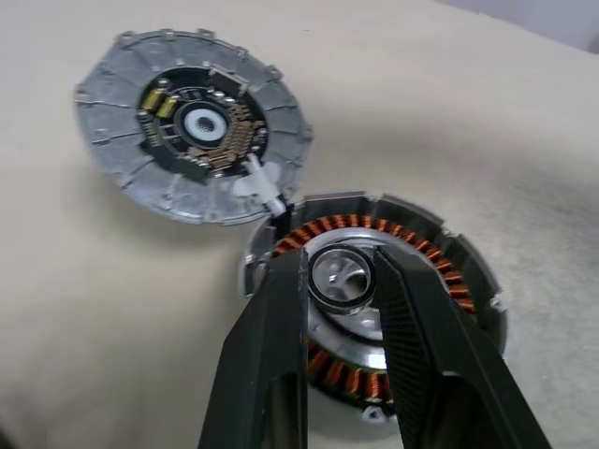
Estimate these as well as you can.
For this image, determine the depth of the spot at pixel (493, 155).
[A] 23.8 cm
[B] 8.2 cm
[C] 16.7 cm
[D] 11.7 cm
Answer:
[A] 23.8 cm
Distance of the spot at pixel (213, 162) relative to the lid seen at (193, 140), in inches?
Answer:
0.5 in
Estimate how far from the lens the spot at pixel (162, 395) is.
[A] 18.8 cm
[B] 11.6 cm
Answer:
[B] 11.6 cm
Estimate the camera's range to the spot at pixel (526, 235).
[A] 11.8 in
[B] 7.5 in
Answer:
[B] 7.5 in
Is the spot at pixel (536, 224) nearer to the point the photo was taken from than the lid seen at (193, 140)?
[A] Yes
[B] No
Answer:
[B] No
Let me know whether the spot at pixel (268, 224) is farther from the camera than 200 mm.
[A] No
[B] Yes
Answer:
[A] No
